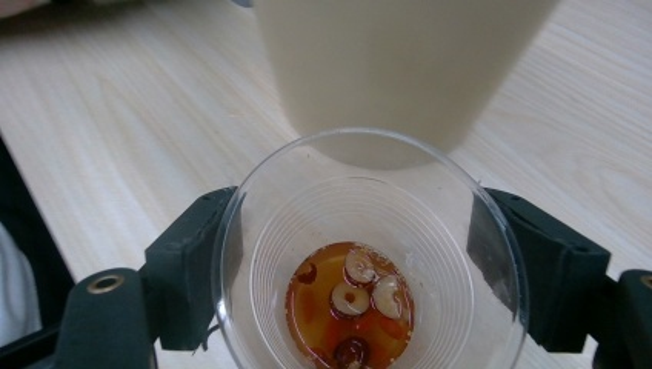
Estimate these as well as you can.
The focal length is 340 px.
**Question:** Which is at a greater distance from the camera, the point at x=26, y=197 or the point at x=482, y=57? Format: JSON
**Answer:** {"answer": "point at x=26, y=197"}

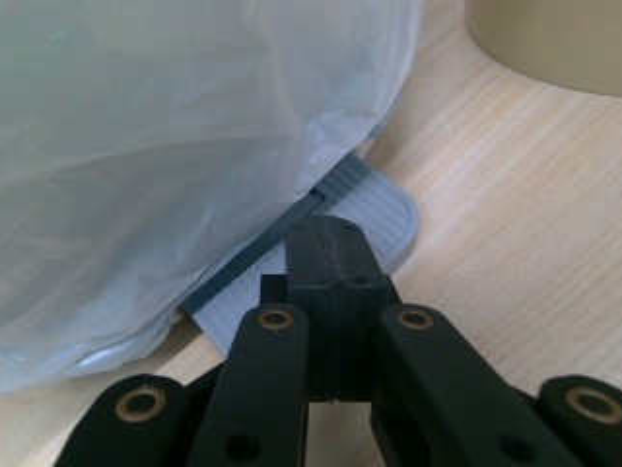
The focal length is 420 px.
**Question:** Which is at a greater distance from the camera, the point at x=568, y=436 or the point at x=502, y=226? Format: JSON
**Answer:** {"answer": "point at x=502, y=226"}

